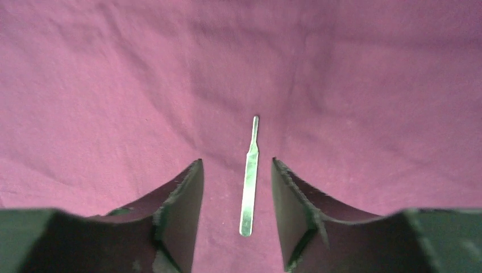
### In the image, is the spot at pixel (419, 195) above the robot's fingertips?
No

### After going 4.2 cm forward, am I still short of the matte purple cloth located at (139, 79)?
Yes

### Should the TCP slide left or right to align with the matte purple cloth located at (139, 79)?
Left

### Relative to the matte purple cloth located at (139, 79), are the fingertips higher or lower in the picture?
Lower

